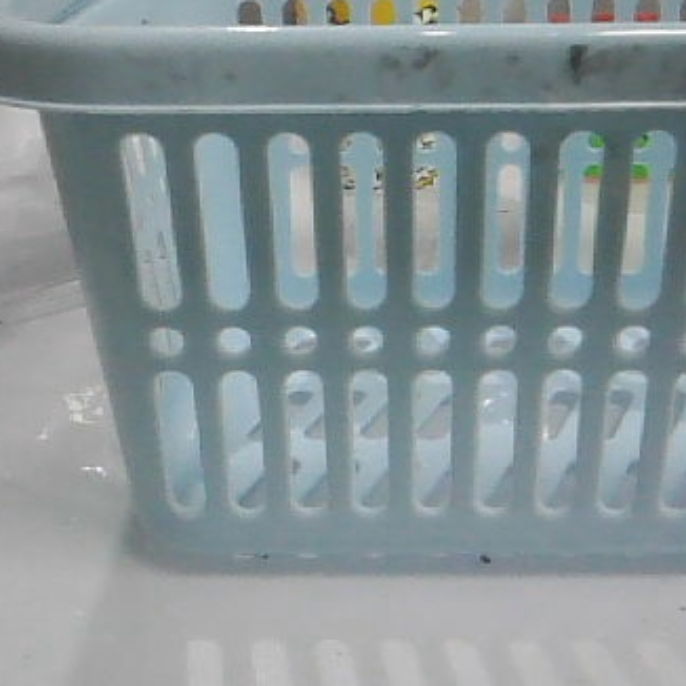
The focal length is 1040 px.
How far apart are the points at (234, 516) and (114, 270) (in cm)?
9.0
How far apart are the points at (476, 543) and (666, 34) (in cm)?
17.2
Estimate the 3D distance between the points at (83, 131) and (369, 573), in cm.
17.0
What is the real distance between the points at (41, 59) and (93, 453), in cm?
20.6
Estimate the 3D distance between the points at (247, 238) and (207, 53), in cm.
5.9
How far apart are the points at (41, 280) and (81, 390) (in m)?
0.117
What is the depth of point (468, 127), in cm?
26.6
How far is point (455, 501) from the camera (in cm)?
32.3
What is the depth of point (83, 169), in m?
0.277
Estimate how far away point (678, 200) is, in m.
0.273
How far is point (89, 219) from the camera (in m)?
0.285
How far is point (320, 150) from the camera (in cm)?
26.9
